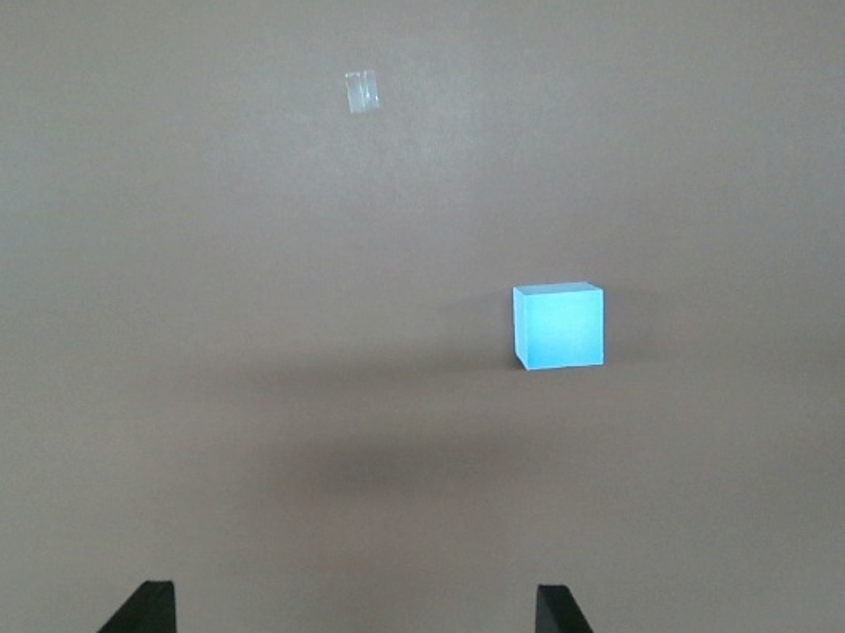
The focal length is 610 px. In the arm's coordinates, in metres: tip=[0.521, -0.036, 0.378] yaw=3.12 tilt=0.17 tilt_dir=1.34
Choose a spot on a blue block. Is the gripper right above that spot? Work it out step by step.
Blue block: at (561, 325)
Where the gripper would land: (399, 327)
Error right in the image ≈ 0.129 m
Error up in the image ≈ 0.008 m
Image right, in the arm's axes = (cos(yaw), sin(yaw)) = (cos(3.12), sin(3.12)) = (-1.000, 0.022)
Image up, in the arm's axes = (-sin(yaw), cos(yaw)) = (-0.022, -1.000)
Move = error right × image right + error up × image up = 0.129 × (-1.000, 0.022) + 0.008 × (-0.022, -1.000) = (-0.129, -0.005) m
Target = tip + move = (0.521, -0.036) + (-0.129, -0.005) = (0.392, -0.041) m
Length of the move = √((-0.129)² + (-0.005)²) = 0.129 m
Lined up (within 0.02 m)? 0.129 ≥ 0.02, so no
